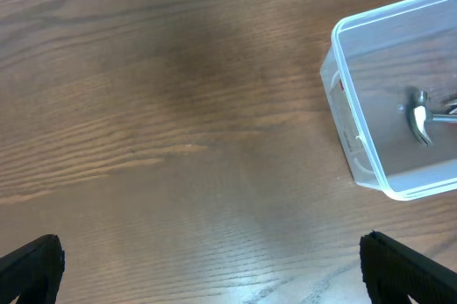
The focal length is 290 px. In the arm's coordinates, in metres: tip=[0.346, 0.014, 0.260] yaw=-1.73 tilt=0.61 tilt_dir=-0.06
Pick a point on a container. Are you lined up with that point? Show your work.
Container: pixel (420, 44)
Going straight down, the gripper lands at: (235, 205)
Error right in the picture ≈ 0.242 m
Error up in the picture ≈ 0.213 m
Picture right, in the arm's axes = (cos(yaw), sin(yaw)) = (cos(-1.73), sin(-1.73)) = (-0.159, -0.987)
Picture up, in the arm's axes = (-sin(yaw), cos(yaw)) = (0.987, -0.159)
Move = error right × picture right + error up × picture up = 0.242 × (-0.159, -0.987) + 0.213 × (0.987, -0.159) = (0.172, -0.273) m
Goal = tip + move = (0.346, 0.014) + (0.172, -0.273) = (0.518, -0.259) m
Distance to move = √(0.172² + (-0.273)²) = 0.323 m
Lined up (within 0.02 m)? 0.323 ≥ 0.02, so no
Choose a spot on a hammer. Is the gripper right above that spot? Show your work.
Hammer: pixel (420, 116)
Going straight down, the gripper lands at: (235, 205)
Error right in the picture ≈ 0.232 m
Error up in the picture ≈ 0.115 m
Picture right, in the arm's axes = (cos(yaw), sin(yaw)) = (cos(-1.73), sin(-1.73)) = (-0.159, -0.987)
Picture up, in the arm's axes = (-sin(yaw), cos(yaw)) = (0.987, -0.159)
Move = error right × picture right + error up × picture up = 0.232 × (-0.159, -0.987) + 0.115 × (0.987, -0.159) = (0.077, -0.247) m
Goal = tip + move = (0.346, 0.014) + (0.077, -0.247) = (0.423, -0.233) m
Distance to move = √(0.077² + (-0.247)²) = 0.259 m
Lined up (within 0.02 m)? 0.259 ≥ 0.02, so no
